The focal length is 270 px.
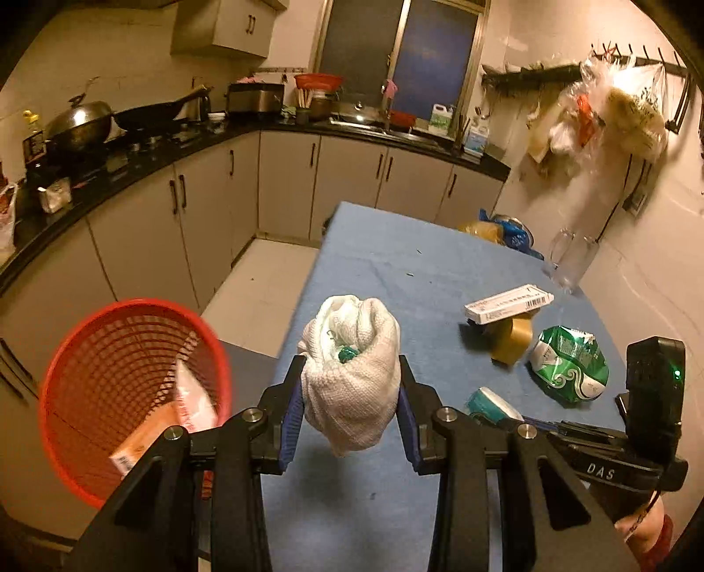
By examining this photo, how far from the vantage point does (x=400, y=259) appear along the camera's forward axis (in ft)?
1.514

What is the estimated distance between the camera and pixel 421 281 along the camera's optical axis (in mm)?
425

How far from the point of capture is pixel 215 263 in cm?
122.4

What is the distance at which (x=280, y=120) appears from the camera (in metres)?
1.316

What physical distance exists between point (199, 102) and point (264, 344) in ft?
4.766

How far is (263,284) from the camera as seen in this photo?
1424 mm

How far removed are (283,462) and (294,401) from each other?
1.09 inches

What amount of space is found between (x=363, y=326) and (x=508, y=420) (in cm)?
15.0

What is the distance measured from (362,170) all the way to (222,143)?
76.3 cm

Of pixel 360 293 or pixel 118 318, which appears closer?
pixel 118 318

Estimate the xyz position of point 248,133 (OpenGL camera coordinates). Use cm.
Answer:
(-52.0, 81.9, -114.0)

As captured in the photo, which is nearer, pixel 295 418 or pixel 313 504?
pixel 295 418

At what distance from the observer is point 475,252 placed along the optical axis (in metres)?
0.551

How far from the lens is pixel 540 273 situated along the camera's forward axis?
557 millimetres

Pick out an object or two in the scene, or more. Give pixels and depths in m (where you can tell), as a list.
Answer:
- red mesh trash basket (132,387)
- glass jar (572,260)
- blue table (396,264): 0.449 m
- crumpled white paper towel wad (352,374): 0.092 m

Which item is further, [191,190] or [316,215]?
[316,215]

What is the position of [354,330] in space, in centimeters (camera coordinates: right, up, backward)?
(0.2, -1.6, -11.5)

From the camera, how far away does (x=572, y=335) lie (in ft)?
0.940
